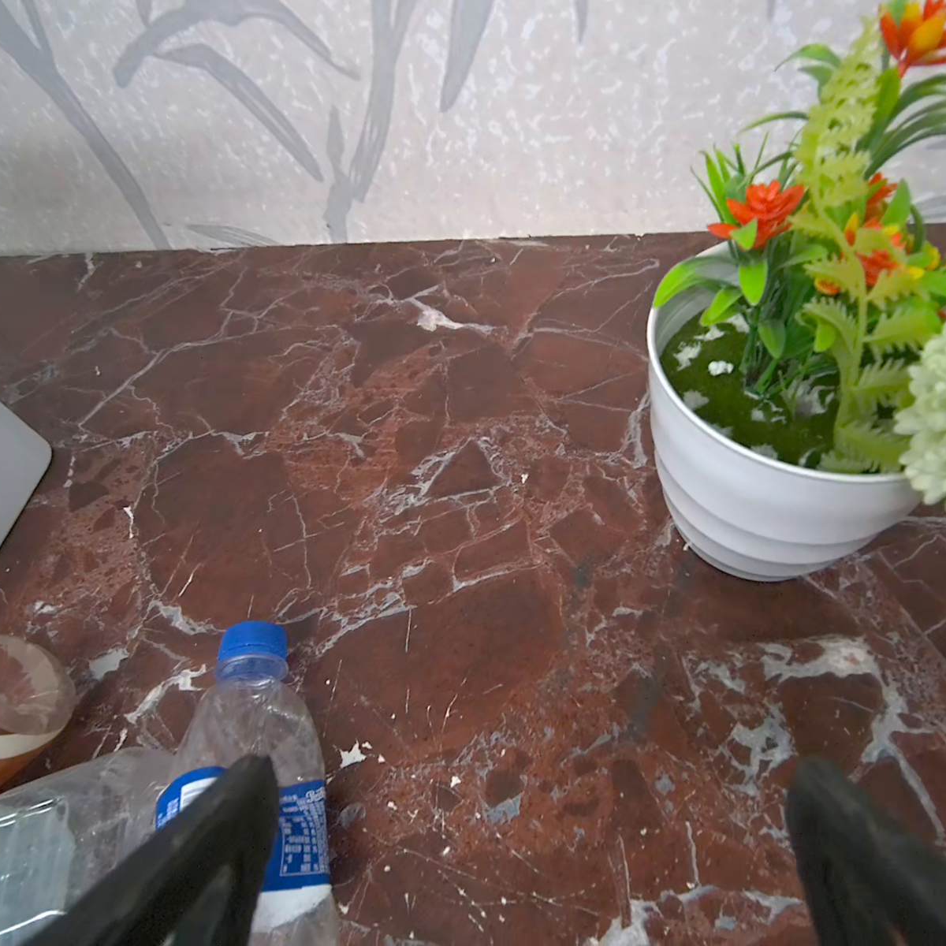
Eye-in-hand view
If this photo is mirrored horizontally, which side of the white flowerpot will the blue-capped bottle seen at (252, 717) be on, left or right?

right

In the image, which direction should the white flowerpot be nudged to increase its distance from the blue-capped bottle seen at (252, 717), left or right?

right

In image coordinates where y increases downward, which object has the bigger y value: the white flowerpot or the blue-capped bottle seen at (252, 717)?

the blue-capped bottle

